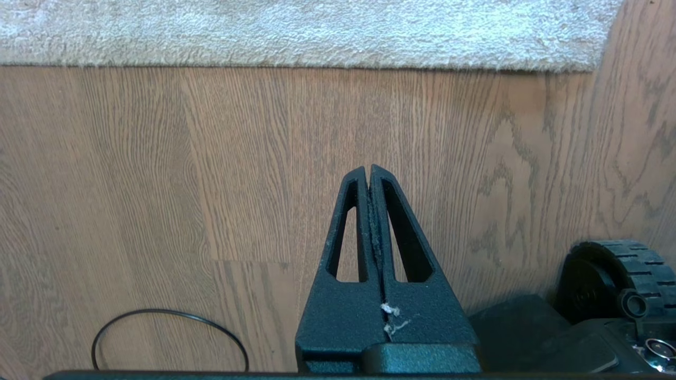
Based on this photo, what's the distance between point [384, 25] and point [28, 186], in centimetres?
53.6cm or so.
Is the separation between point [130, 211] and the camera under 72cm?
Yes
Need depth of point [505, 39] from the camera. Answer in centimetres.
36.7cm, roughly.
I want to know how far point [28, 186] is from the camera. Answer in centimetres.
About 48.8cm from the camera.
So how far away from us is point [474, 30] in this picture, in centimetres?
Around 36.9cm.
What is the Euclidean distance between point [162, 352] and point [474, 30], in centimetres?
Looks like 70.6cm.
